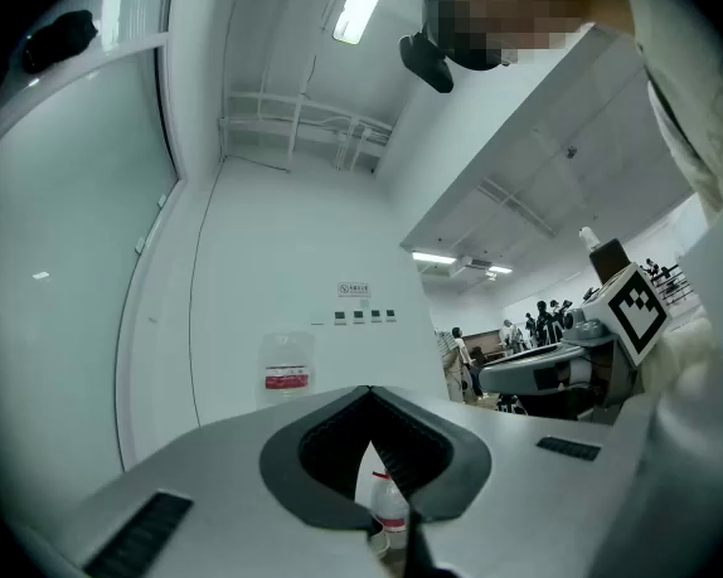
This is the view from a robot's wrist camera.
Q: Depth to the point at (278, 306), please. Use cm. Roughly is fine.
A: 117 centimetres
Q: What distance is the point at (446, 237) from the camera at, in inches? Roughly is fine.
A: 167 inches
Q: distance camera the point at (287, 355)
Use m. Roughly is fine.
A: 0.84 metres
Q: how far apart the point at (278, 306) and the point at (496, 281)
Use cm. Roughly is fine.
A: 776 centimetres
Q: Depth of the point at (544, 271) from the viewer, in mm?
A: 5117 millimetres
